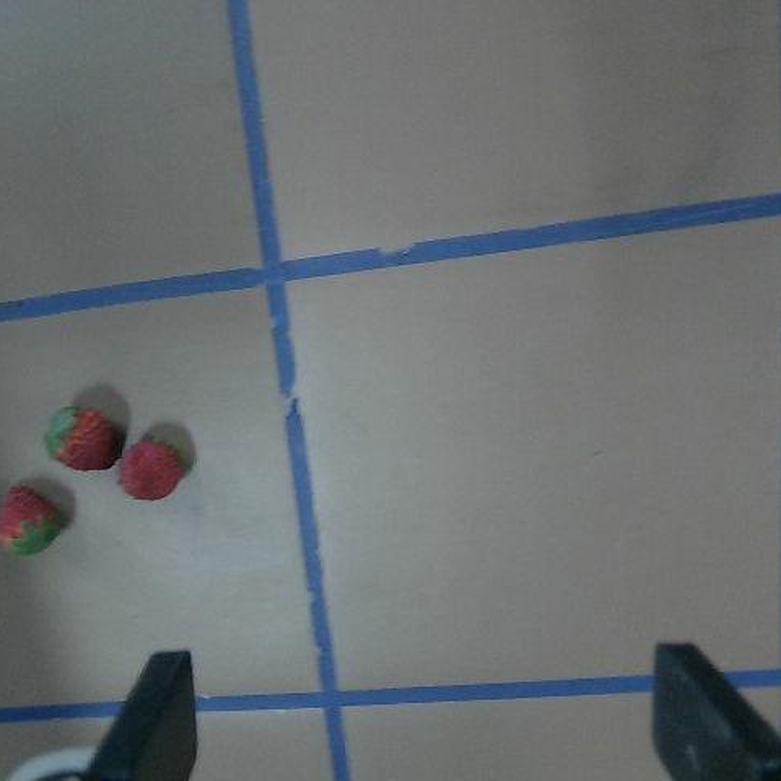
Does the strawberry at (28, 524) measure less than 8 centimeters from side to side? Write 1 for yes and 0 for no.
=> 1
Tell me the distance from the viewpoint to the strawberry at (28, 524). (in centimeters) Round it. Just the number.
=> 39
